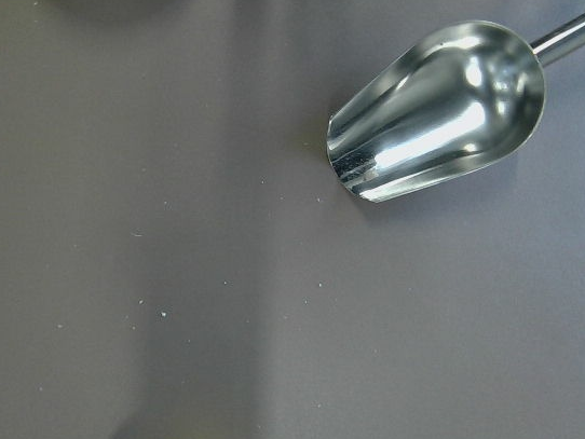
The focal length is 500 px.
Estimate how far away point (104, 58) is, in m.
0.385
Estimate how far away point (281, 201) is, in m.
0.372
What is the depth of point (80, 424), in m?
0.371
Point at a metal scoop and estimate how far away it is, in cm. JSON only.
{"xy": [436, 108], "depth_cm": 34.7}
